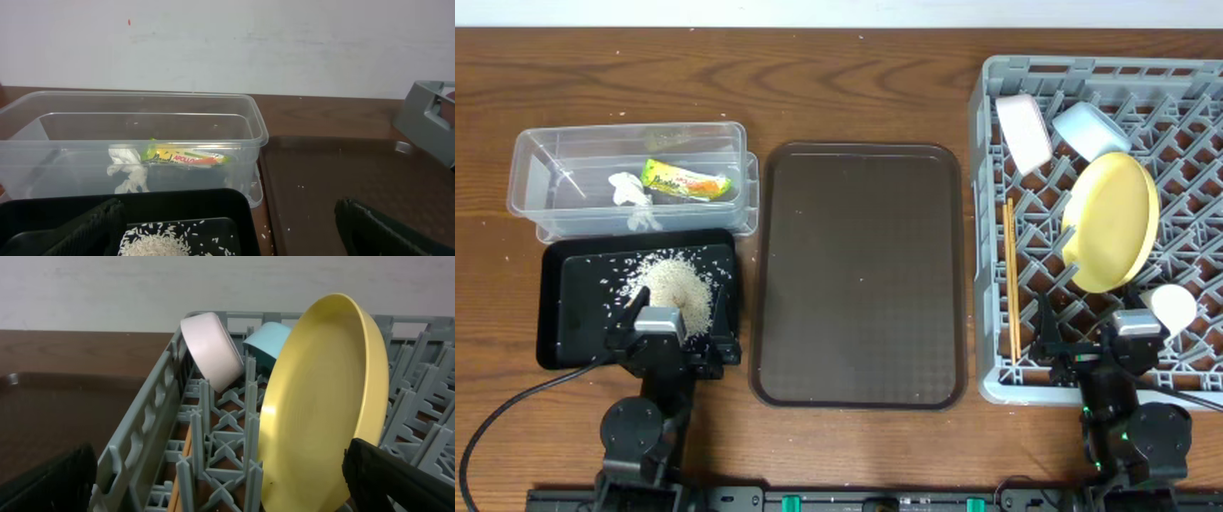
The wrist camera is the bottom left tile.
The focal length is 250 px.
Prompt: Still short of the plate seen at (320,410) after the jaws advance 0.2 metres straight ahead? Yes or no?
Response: no

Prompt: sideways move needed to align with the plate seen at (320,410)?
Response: 91 millimetres right.

